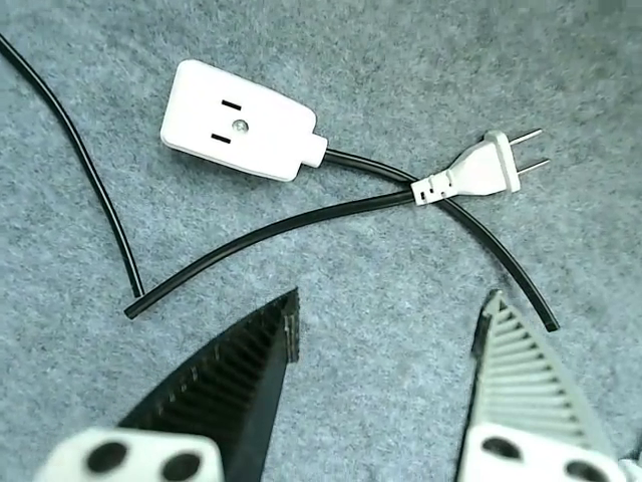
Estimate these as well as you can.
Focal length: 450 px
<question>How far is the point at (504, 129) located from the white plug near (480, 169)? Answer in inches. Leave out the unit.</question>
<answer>0.8</answer>
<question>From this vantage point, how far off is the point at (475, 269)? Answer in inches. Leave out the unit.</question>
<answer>7.7</answer>
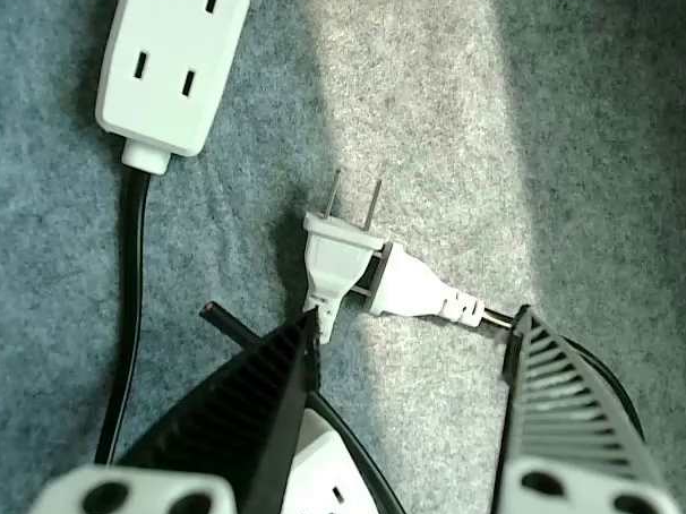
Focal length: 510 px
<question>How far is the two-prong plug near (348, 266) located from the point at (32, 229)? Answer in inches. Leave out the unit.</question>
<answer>3.5</answer>
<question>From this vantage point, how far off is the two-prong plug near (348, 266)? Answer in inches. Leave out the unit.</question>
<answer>5.9</answer>
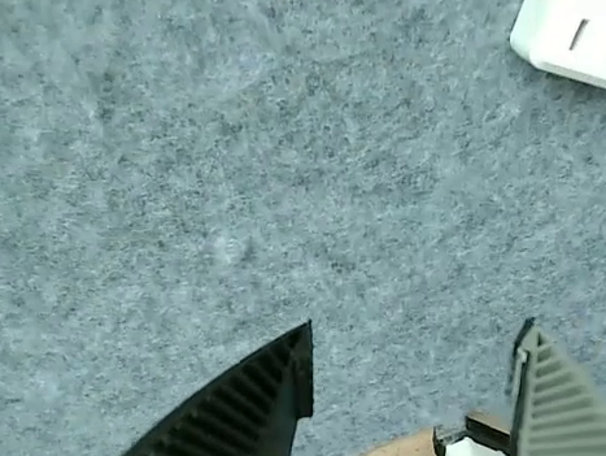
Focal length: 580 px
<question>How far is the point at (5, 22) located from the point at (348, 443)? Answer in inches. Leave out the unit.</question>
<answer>7.1</answer>
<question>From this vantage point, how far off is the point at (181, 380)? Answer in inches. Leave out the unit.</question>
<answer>8.4</answer>
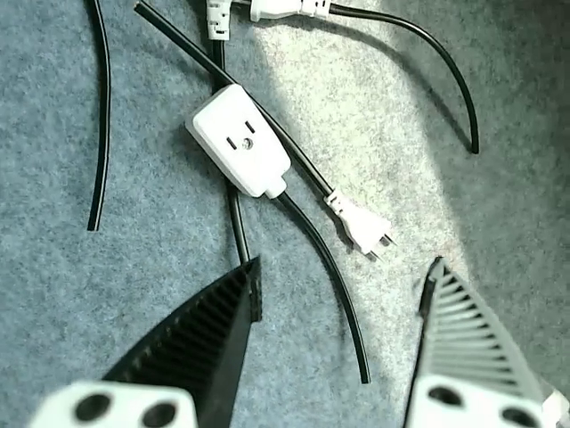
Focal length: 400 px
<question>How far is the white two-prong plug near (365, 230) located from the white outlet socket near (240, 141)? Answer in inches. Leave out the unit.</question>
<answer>3.5</answer>
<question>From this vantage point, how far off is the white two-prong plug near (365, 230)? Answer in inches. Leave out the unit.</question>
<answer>8.9</answer>
